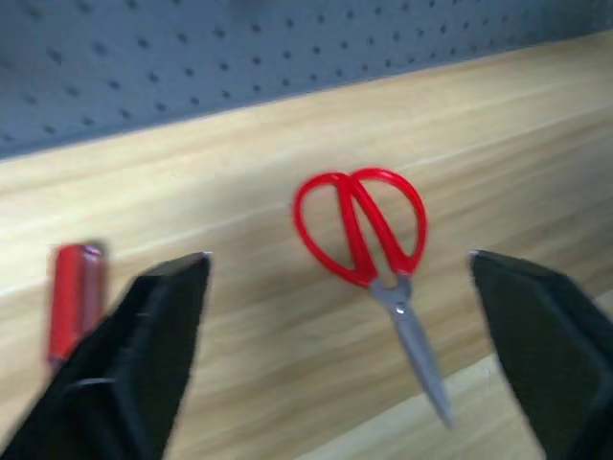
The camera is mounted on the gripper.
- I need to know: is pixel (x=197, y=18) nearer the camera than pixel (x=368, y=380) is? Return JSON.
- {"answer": false}
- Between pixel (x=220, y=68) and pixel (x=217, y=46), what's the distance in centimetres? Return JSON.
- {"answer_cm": 1.8}
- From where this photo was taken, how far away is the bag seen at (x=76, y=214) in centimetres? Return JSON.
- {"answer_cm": null}
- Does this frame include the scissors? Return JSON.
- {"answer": true}
